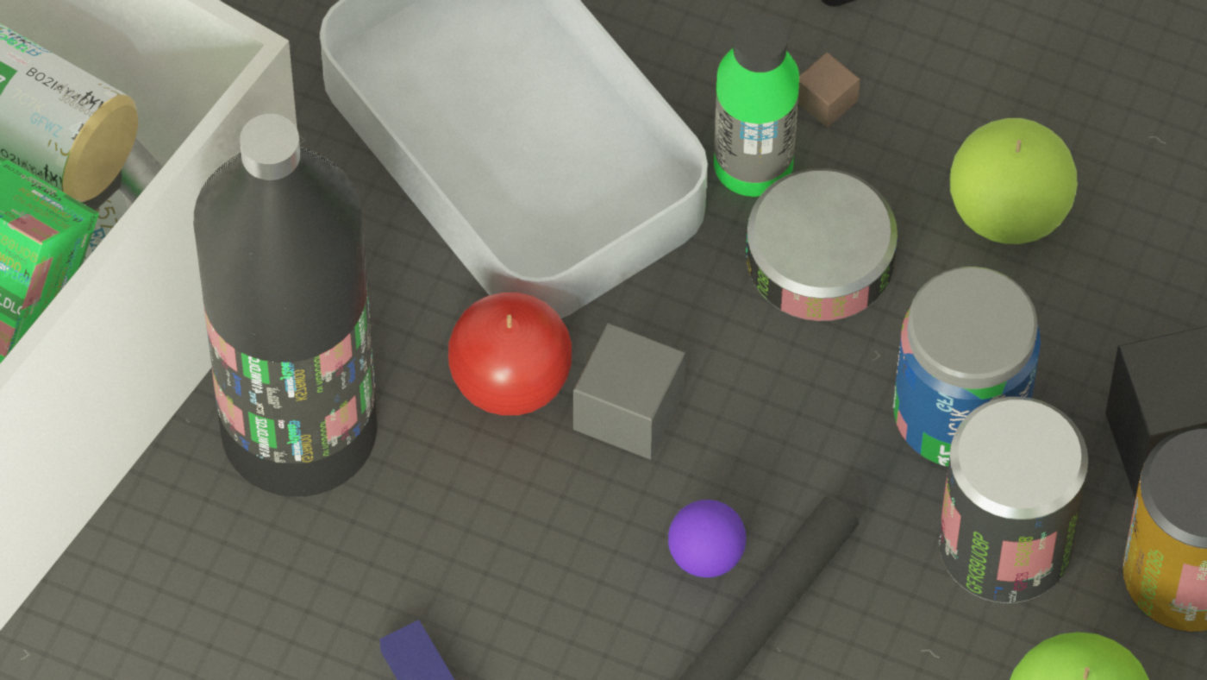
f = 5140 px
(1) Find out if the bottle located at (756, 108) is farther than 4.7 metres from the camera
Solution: no
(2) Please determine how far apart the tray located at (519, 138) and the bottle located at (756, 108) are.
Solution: 0.17 metres
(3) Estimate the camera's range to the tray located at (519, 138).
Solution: 2.98 metres
